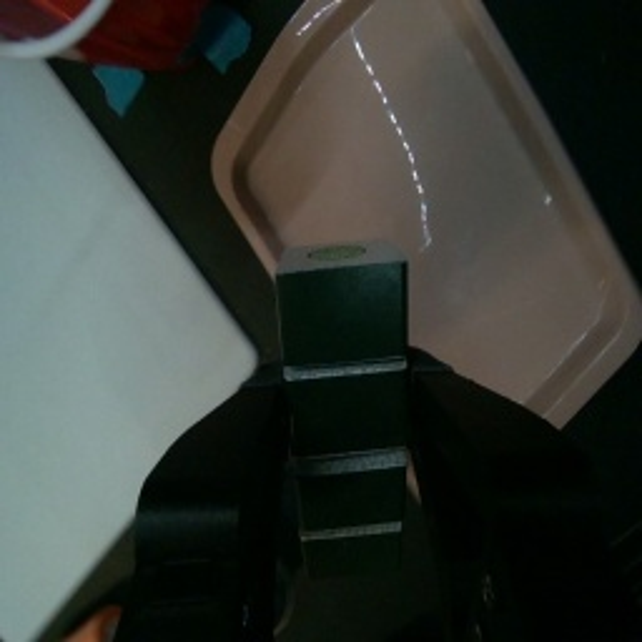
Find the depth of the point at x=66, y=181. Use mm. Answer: about 234 mm
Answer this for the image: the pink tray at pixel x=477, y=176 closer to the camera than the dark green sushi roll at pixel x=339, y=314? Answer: no
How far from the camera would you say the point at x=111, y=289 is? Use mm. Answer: about 243 mm
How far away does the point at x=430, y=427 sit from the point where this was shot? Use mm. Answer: about 104 mm
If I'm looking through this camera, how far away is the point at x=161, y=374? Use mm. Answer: about 251 mm
